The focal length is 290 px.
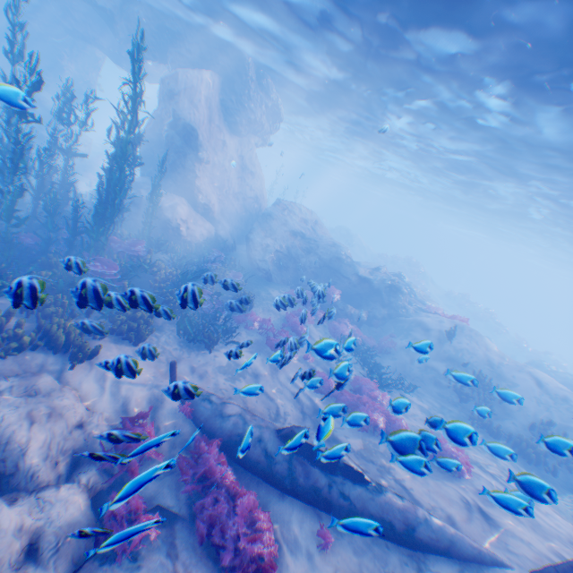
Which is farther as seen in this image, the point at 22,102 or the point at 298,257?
the point at 298,257

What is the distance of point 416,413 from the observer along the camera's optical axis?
12258 millimetres

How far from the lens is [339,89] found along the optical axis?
56.7 ft

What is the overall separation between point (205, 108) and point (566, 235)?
112 ft

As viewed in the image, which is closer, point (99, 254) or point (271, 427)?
point (271, 427)

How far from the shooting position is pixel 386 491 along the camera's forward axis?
21.6 feet

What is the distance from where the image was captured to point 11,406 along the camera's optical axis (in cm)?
562

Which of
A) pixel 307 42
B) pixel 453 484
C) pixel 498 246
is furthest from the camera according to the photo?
pixel 498 246

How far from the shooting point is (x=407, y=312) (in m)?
19.5

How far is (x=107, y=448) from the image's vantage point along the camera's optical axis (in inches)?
242

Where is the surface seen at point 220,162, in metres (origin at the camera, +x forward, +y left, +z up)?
(19.19, 4.41, 8.30)

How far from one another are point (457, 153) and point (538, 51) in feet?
37.8

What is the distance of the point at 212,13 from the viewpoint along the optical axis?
14875mm

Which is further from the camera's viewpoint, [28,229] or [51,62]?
[51,62]

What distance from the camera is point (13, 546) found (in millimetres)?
4312

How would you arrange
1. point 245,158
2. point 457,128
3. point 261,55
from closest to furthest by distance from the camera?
1. point 457,128
2. point 261,55
3. point 245,158

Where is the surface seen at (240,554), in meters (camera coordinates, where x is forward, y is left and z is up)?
(5.14, 0.83, -4.81)

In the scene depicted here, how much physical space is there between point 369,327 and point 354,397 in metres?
8.22

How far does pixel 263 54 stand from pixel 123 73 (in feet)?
172

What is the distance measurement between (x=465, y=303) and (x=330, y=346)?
37371 mm

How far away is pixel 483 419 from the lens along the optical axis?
1332 cm

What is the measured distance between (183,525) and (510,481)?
995cm

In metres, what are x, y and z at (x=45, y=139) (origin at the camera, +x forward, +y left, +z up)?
(22.86, 19.25, 11.75)
